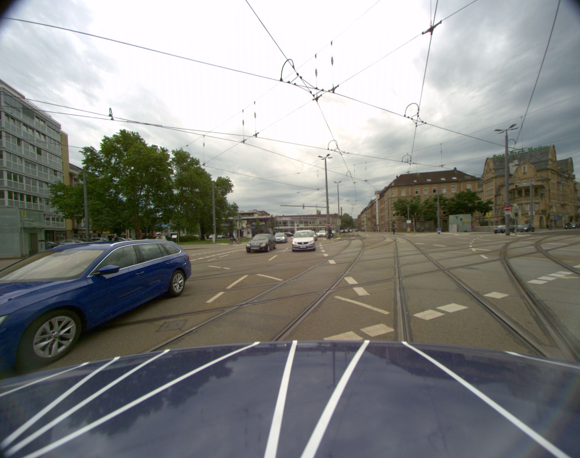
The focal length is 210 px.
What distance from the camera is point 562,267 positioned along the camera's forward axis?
717 centimetres

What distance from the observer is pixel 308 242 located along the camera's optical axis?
16137mm

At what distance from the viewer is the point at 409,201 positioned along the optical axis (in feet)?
196

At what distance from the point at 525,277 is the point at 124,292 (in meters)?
10.1

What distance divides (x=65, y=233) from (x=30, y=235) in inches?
1222

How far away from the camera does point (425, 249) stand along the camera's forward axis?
1397cm

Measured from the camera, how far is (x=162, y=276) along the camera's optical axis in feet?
15.9

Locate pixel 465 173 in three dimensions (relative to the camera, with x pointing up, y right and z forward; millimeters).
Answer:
(17065, 54548, 65159)

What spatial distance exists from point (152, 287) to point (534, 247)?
2016cm

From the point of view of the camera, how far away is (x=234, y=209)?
2308 inches

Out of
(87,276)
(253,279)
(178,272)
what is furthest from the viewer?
(253,279)

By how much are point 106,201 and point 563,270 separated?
5207 cm

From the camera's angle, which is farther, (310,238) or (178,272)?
(310,238)

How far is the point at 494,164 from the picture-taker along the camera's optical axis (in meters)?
75.3

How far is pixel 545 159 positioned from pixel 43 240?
11794 cm

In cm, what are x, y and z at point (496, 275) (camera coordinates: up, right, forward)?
(-146, 651, 649)

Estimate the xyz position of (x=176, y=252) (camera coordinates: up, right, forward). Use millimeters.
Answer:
(-661, -3101, 5920)

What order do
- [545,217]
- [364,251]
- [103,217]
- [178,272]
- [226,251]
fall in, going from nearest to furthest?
1. [178,272]
2. [364,251]
3. [226,251]
4. [103,217]
5. [545,217]

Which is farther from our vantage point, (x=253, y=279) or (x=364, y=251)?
(x=364, y=251)

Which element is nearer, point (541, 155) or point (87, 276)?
point (87, 276)

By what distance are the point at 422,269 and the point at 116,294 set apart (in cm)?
888

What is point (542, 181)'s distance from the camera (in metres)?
61.5

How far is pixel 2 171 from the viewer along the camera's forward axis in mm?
30835
